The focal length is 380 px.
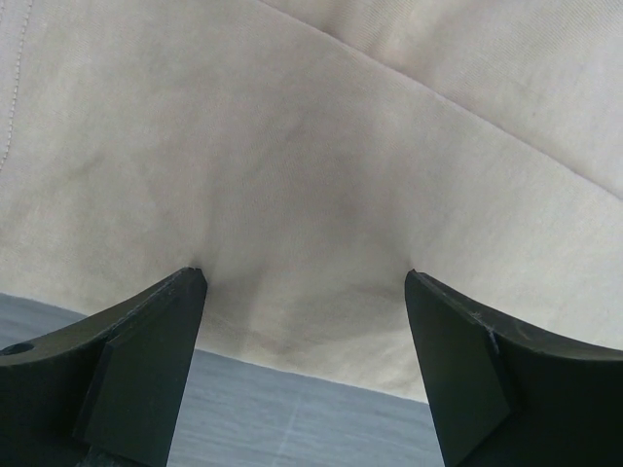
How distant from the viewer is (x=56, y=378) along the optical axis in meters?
0.064

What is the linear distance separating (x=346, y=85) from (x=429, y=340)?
0.091 meters

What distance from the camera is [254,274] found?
5.96 inches

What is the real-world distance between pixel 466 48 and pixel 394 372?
133 mm

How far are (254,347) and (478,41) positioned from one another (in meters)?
0.144

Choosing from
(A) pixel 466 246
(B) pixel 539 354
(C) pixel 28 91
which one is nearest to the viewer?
(B) pixel 539 354

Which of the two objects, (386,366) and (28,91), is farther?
(386,366)

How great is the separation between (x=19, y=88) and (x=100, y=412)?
113 mm

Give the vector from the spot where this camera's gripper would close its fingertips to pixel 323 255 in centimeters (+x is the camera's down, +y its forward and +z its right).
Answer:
(-1.0, 0.2, 0.8)

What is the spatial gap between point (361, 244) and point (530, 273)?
2.92 inches

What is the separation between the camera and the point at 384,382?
171 millimetres

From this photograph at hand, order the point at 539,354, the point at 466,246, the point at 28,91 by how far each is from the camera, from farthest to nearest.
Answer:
1. the point at 466,246
2. the point at 28,91
3. the point at 539,354

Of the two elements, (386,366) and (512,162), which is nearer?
(512,162)

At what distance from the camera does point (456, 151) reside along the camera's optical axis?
14.3cm

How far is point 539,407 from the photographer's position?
0.065 metres

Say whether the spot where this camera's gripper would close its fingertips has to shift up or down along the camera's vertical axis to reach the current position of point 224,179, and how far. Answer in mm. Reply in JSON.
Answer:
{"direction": "up", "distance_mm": 39}

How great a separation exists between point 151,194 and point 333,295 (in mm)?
80

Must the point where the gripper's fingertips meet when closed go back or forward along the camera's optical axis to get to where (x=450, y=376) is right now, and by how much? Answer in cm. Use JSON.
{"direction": "back", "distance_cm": 4.4}

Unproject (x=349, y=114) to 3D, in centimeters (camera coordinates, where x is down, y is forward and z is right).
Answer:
(-4.3, 13.6, 1.3)

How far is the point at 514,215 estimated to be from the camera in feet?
0.500

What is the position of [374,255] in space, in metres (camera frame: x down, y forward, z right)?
(0.008, 0.153, 0.025)

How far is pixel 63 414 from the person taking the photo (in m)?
0.066

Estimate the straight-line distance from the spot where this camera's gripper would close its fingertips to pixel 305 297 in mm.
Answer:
9

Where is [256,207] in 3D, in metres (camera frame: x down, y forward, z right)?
(-0.011, 0.145, -0.021)

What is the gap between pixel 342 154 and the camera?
0.461 feet

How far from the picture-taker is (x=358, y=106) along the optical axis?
0.136 meters
